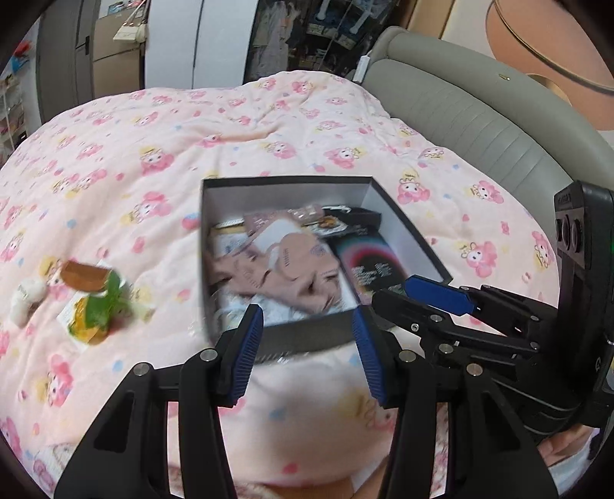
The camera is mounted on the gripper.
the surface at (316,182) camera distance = 37.7 centimeters
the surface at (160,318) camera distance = 25.0 centimeters
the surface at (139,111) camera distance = 56.0 centimeters
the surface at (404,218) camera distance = 34.8 centimeters
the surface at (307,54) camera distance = 137.0 centimeters
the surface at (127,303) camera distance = 24.8 centimeters
